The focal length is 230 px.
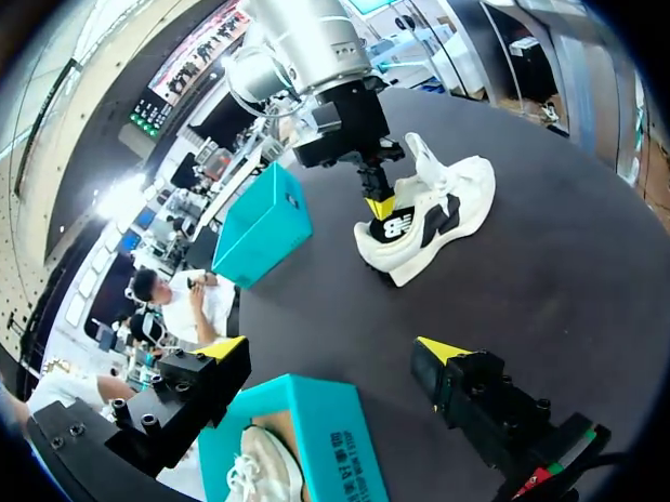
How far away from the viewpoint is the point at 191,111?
4418mm

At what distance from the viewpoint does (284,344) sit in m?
0.471

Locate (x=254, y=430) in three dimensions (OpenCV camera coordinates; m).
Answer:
(-0.147, 0.330, 0.307)

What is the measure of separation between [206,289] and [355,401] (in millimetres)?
1343

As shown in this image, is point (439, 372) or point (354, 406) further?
point (354, 406)

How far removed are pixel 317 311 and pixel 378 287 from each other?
143mm

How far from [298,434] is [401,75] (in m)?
4.548

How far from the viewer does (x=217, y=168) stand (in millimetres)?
4919

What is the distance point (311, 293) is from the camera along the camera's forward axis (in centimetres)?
50.5

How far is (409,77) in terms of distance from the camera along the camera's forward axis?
2766 millimetres

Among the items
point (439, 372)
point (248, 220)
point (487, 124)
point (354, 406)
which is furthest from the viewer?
point (248, 220)

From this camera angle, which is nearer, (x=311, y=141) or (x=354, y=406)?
(x=311, y=141)

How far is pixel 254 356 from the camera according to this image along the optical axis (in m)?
0.510

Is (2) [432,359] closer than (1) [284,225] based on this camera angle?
Yes

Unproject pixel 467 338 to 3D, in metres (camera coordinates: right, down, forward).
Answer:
(0.181, 0.118, 0.260)

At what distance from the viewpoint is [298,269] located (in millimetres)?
583

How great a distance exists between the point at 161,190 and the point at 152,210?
62.7 centimetres

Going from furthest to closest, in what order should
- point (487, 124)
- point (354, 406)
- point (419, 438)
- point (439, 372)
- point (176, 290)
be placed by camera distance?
point (176, 290), point (487, 124), point (354, 406), point (419, 438), point (439, 372)

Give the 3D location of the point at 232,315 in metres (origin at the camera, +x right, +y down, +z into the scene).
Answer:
(-0.651, 0.407, 1.309)

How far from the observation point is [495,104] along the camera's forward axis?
4.580 ft

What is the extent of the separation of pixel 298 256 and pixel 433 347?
0.544 meters

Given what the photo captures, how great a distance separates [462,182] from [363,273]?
0.249 m

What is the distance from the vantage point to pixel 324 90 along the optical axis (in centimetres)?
20.9
